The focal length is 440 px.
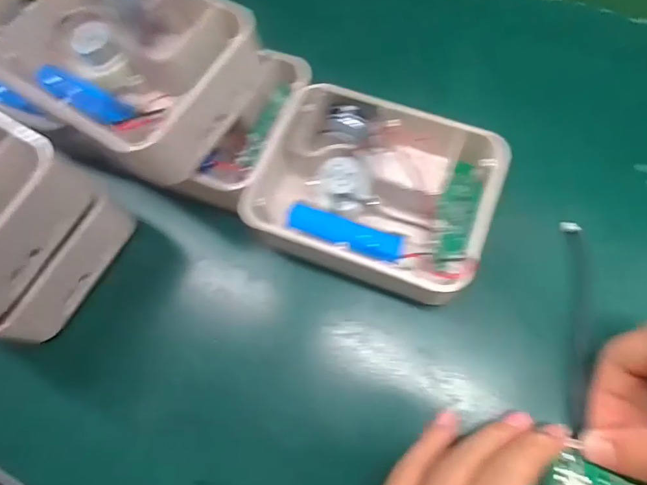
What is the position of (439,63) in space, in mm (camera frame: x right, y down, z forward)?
(87, -134, 322)

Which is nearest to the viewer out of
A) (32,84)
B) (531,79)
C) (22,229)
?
(22,229)

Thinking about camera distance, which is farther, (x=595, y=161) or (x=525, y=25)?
(x=525, y=25)

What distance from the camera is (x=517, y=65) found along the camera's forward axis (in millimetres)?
311

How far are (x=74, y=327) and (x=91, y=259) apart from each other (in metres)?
0.04

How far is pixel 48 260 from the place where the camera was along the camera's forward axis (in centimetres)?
24.6

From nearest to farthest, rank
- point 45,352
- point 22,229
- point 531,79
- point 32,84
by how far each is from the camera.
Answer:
point 22,229, point 32,84, point 45,352, point 531,79

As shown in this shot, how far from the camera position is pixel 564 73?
30.0 centimetres

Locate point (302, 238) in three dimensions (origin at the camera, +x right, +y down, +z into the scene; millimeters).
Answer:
(-11, -3, 240)

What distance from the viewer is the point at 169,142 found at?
23.7 centimetres

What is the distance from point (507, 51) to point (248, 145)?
0.20 metres

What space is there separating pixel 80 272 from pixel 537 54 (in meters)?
0.34

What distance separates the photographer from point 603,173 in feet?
0.92

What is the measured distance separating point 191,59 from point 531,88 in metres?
0.23

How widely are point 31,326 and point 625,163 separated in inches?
14.69

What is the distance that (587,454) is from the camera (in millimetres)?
213

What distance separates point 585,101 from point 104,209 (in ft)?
1.05

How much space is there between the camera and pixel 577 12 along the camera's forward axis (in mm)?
314

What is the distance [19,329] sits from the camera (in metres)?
0.25

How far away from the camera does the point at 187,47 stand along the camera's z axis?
0.25 meters

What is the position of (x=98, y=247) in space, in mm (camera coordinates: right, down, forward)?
(-135, 2, 271)

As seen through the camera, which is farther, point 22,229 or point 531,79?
point 531,79

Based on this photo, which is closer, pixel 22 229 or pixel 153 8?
pixel 22 229
